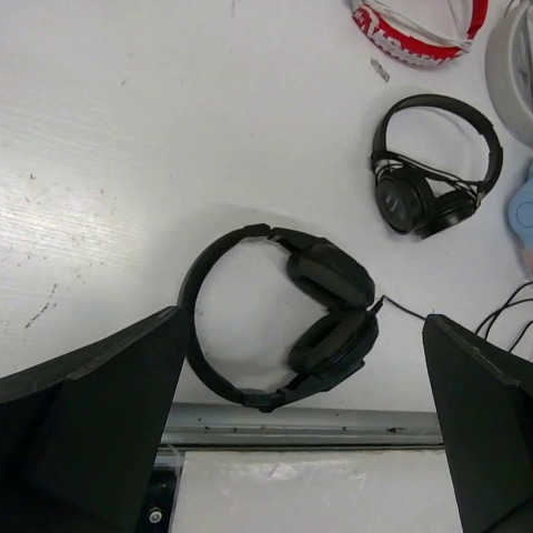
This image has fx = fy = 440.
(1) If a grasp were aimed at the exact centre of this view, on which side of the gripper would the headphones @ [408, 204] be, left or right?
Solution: right
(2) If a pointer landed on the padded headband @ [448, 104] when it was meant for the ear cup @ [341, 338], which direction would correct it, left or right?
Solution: left
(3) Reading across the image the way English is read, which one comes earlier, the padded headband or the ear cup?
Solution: the ear cup
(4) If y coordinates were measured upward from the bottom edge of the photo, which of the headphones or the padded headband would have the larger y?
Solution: the padded headband
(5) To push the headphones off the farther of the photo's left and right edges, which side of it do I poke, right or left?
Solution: right
